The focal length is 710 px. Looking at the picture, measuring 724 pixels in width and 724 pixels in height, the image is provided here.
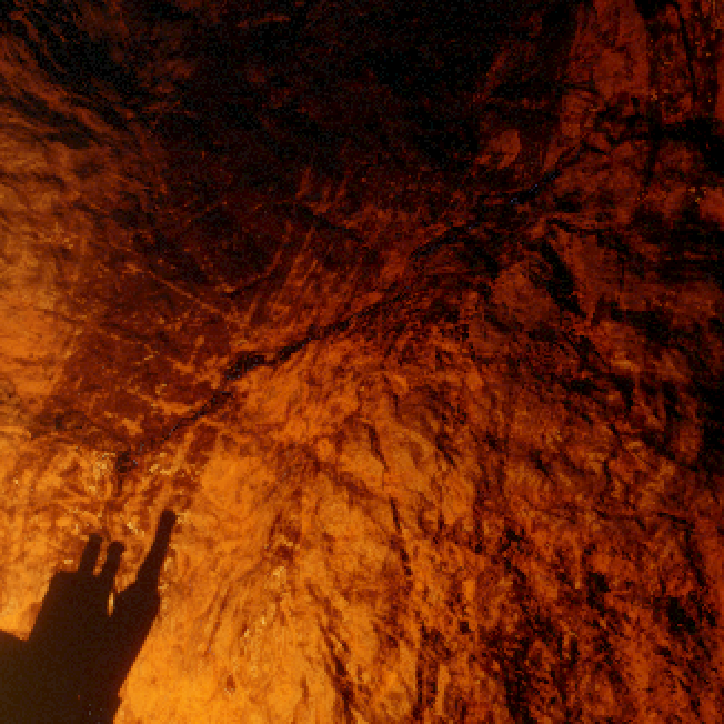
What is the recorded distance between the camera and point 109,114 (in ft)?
11.8

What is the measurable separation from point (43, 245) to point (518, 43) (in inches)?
87.9

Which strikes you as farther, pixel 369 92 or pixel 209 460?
pixel 369 92

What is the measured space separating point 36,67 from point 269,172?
47.7 inches

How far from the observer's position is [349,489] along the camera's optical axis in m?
2.31

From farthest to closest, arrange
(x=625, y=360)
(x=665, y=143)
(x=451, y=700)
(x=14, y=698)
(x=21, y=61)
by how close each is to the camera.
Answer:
1. (x=21, y=61)
2. (x=14, y=698)
3. (x=665, y=143)
4. (x=625, y=360)
5. (x=451, y=700)

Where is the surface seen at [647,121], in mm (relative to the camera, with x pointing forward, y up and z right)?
(2369, 740, 904)

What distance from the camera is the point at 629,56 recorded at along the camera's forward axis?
7.85 ft

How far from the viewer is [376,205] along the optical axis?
3093mm

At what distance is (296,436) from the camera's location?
263cm

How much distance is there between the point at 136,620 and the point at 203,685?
53 cm

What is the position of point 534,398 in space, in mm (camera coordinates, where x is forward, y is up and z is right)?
(2224, -128, 540)

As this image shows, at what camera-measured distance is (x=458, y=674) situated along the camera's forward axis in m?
2.00

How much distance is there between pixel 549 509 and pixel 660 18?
4.93 feet

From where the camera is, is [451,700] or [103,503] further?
[103,503]

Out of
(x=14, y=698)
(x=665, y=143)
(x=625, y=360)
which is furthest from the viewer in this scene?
(x=14, y=698)

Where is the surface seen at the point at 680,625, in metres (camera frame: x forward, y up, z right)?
(1.91, -0.75, 0.90)

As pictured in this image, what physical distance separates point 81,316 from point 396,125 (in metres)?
1.65

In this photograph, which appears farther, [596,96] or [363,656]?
[596,96]

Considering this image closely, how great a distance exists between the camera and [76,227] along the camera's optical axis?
342 cm

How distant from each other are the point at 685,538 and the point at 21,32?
3.56m

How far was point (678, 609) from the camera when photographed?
1927 millimetres

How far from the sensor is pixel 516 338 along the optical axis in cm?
233
